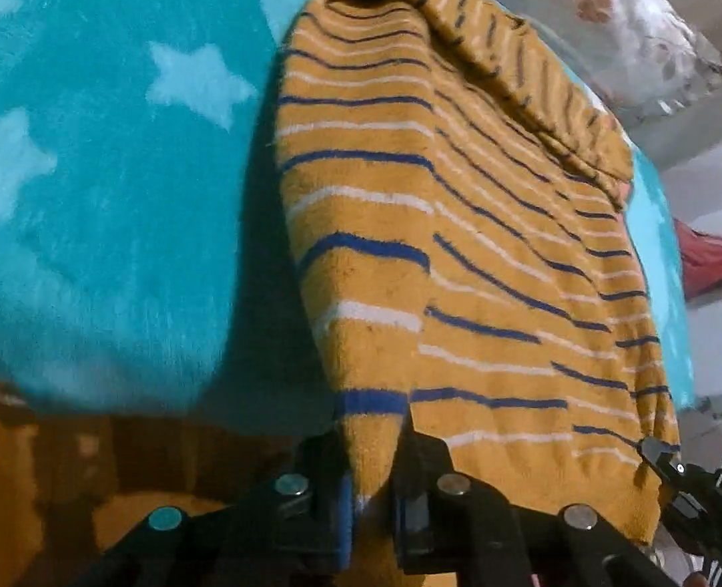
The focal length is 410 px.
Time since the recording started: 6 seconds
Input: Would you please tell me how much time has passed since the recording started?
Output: 6 seconds have passed since the recording started.
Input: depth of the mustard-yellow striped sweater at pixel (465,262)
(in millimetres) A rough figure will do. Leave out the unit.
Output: 202
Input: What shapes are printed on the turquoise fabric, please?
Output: Pale, light-coloured stars
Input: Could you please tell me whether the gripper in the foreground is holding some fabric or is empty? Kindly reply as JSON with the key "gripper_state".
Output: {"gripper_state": "holding fabric"}
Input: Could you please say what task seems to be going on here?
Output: Folding or arranging a sweater
